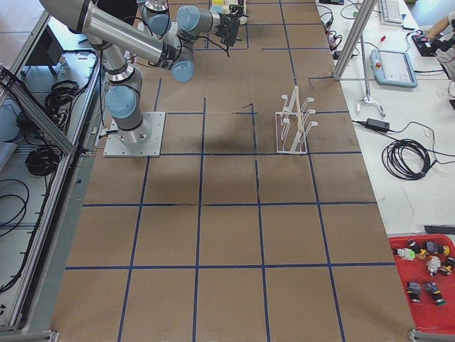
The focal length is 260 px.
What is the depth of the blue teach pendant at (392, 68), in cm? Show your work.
True size ≈ 24.0 cm
Endpoints: (371, 66), (414, 70)
Size in the image = √((414 − 371)² + (70 − 66)²) = 43 px
Depth = focal length × true size ÷ size in the image = 260 × 24.0 ÷ 43 = 145.1 cm
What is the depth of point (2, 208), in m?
1.747
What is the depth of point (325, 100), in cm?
133.3
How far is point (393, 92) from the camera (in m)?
1.457
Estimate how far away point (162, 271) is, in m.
0.938
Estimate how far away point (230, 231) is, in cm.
100.5
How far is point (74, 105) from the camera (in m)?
2.194
